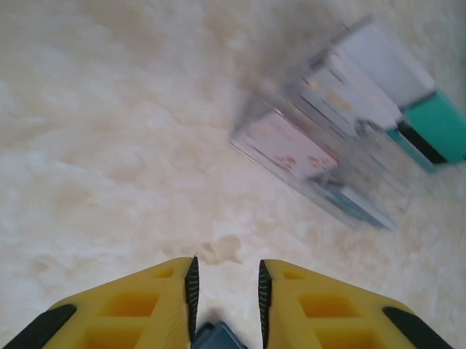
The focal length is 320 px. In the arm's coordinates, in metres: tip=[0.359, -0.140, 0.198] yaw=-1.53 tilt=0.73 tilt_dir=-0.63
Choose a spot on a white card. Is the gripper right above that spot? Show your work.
White card: at (381, 59)
Going straight down, the gripper lands at: (117, 219)
Offset right in the image ≈ 0.174 m
Offset up in the image ≈ 0.128 m
Image right, in the arm's axes = (cos(yaw), sin(yaw)) = (cos(-1.53), sin(-1.53)) = (0.041, -0.999)
Image up, in the arm's axes = (-sin(yaw), cos(yaw)) = (0.999, 0.041)
Move = offset right * image right + offset up * image up = 0.174 * (0.041, -0.999) + 0.128 * (0.999, 0.041) = (0.135, -0.169) m
Target = tip + move = (0.359, -0.140) + (0.135, -0.169) = (0.494, -0.309) m
Length of the move = sqrt(0.135^2 + (-0.169)^2) = 0.216 m
Lined up (within 0.02 m)? 0.216 >= 0.02, so no
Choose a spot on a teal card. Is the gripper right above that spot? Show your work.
Teal card: at (442, 127)
Going straight down, the gripper lands at: (117, 219)
Offset right in the image ≈ 0.258 m
Offset up in the image ≈ 0.082 m
Image right, in the arm's axes = (cos(yaw), sin(yaw)) = (cos(-1.53), sin(-1.53)) = (0.041, -0.999)
Image up, in the arm's axes = (-sin(yaw), cos(yaw)) = (0.999, 0.041)
Move = offset right * image right + offset up * image up = 0.258 * (0.041, -0.999) + 0.082 * (0.999, 0.041) = (0.092, -0.254) m
Target = tip + move = (0.359, -0.140) + (0.092, -0.254) = (0.451, -0.394) m
Length of the move = sqrt(0.092^2 + (-0.254)^2) = 0.270 m
Lined up (within 0.02 m)? 0.270 >= 0.02, so no
